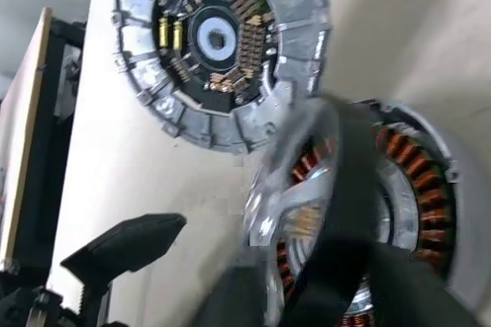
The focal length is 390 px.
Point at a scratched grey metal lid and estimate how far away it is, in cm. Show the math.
Location: (219, 55)
Opposite edges: (117, 65), (323, 65)
Span in the image = 323 - 117 = 206 px
Actual span ~ 7.8 cm
Distance = focal length * actual span / span in the image = 390 * 7.8 / 206 = 14.8 cm
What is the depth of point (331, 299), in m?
0.09
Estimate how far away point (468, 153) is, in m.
0.12
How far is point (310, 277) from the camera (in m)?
0.09
